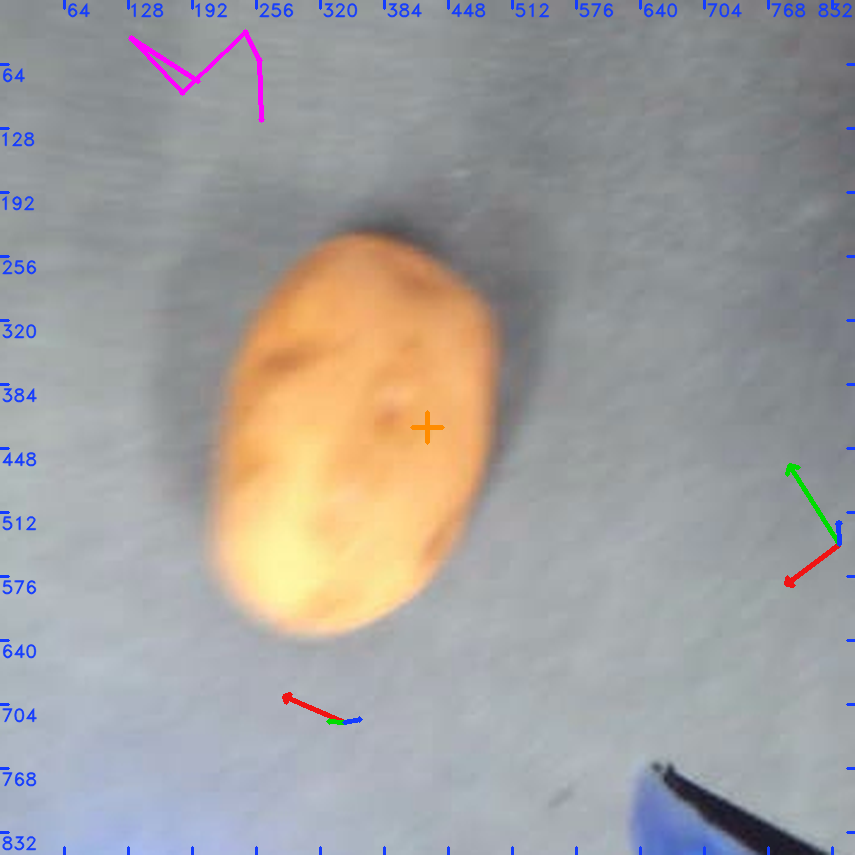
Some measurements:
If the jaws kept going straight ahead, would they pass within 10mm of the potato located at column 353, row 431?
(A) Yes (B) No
B
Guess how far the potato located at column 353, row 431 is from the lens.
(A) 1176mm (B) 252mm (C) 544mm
B
